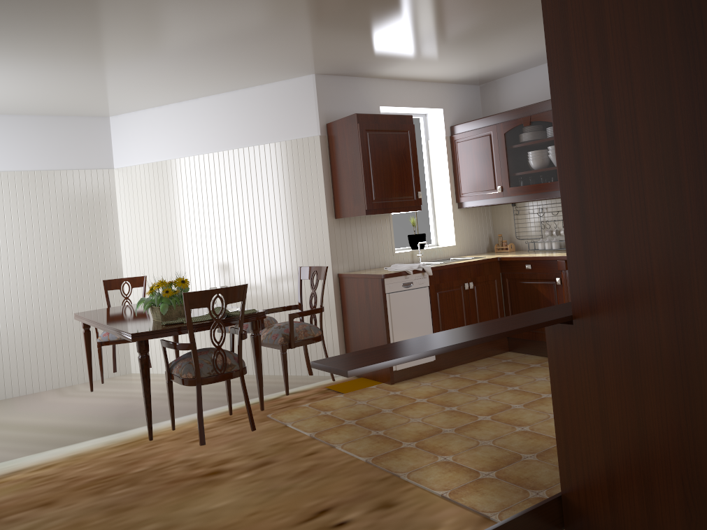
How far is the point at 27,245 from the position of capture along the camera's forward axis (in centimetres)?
544

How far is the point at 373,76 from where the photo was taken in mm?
5183

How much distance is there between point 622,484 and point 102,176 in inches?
203

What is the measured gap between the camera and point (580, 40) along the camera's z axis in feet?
6.59

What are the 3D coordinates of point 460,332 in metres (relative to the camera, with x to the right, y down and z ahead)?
(0.35, 0.22, 2.06)

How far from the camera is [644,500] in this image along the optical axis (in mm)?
2051

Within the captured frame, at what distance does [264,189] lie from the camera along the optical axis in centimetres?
518

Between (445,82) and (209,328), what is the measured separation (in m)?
3.56

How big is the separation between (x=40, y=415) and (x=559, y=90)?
172 inches

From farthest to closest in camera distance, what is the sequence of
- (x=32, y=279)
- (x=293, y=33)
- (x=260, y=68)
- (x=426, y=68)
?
(x=32, y=279), (x=426, y=68), (x=260, y=68), (x=293, y=33)

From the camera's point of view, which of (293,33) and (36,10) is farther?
(293,33)

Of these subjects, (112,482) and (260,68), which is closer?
(112,482)

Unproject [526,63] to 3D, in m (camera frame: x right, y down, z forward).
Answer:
(1.50, -1.74, 5.24)

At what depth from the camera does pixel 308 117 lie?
4972 mm

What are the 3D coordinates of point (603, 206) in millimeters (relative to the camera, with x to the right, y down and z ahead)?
(821, -192, 2026)

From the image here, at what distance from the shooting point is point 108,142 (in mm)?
5812

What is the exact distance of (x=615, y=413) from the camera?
6.87 ft

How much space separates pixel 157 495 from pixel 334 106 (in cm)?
321

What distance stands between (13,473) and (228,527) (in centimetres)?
163

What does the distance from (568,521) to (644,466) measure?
1.41ft

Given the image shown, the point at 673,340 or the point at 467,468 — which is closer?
the point at 673,340

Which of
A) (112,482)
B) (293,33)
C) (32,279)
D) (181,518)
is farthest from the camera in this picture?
(32,279)

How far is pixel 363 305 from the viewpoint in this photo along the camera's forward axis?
15.7 feet
